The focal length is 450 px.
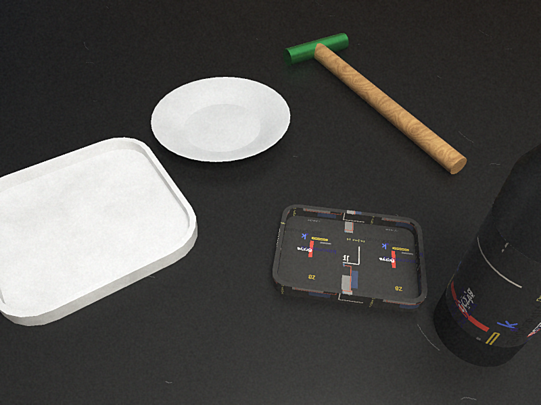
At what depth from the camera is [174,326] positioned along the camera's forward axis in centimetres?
41.8

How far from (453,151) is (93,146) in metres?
0.444

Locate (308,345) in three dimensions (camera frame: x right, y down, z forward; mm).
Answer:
(34, 130, 405)

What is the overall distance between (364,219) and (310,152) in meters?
0.132

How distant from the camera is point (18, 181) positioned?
21.00 inches

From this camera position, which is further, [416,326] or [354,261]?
[354,261]

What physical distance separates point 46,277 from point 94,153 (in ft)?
0.594

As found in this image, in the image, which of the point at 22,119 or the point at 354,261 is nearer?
the point at 354,261

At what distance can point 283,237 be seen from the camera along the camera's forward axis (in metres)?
0.483

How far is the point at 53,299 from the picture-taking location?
433mm

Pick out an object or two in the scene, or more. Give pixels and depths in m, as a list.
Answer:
- tray [87,229]: 0.491 m
- hammer [375,98]: 0.628 m
- plate [220,119]: 0.622 m

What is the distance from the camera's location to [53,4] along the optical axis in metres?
0.869

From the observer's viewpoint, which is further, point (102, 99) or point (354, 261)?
point (102, 99)

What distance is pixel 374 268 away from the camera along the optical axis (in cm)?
45.9

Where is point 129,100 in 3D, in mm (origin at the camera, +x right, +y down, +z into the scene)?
(-206, -149, 657)

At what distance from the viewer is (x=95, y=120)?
625mm

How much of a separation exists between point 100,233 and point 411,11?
706mm

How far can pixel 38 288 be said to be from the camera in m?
0.440
